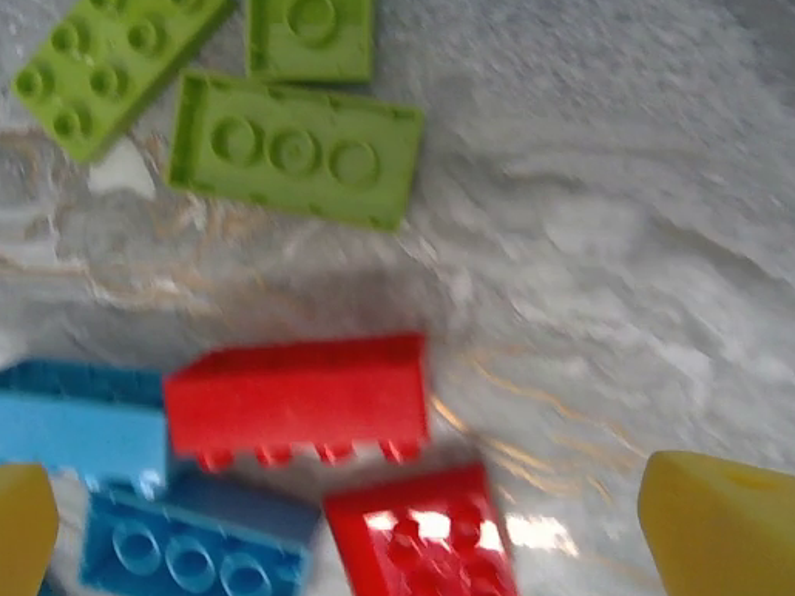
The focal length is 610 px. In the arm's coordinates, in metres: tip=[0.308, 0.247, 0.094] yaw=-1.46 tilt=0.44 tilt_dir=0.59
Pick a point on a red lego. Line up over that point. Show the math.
Red lego: at (422, 542)
Where the gripper would land: (387, 401)
Offset right in the image ≈ 0.006 m
Offset up in the image ≈ -0.041 m
Image right, in the arm's axes = (cos(yaw), sin(yaw)) = (cos(-1.46), sin(-1.46)) = (0.111, -0.994)
Image up, in the arm's axes = (-sin(yaw), cos(yaw)) = (0.994, 0.111)
Move = offset right * image right + offset up * image up = 0.006 * (0.111, -0.994) + (-0.041) * (0.994, 0.111) = (-0.040, -0.011) m
Goal = tip + move = (0.308, 0.247) + (-0.040, -0.011) = (0.268, 0.236) m
Length of the move = sqrt((-0.040)^2 + (-0.011)^2) = 0.041 m
Lined up before moving (within 0.02 m)? 0.041 >= 0.02, so no
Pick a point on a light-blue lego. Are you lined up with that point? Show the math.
Light-blue lego: at (212, 555)
Where the gripper would land: (387, 401)
Offset right in the image ≈ -0.050 m
Offset up in the image ≈ -0.047 m
Image right, in the arm's axes = (cos(yaw), sin(yaw)) = (cos(-1.46), sin(-1.46)) = (0.111, -0.994)
Image up, in the arm's axes = (-sin(yaw), cos(yaw)) = (0.994, 0.111)
Move = offset right * image right + offset up * image up = -0.050 * (0.111, -0.994) + (-0.047) * (0.994, 0.111) = (-0.052, 0.044) m
Goal = tip + move = (0.308, 0.247) + (-0.052, 0.044) = (0.256, 0.291) m
Length of the move = sqrt((-0.052)^2 + 0.044^2) = 0.068 m
Lined up (within 0.02 m)? 0.068 >= 0.02, so no
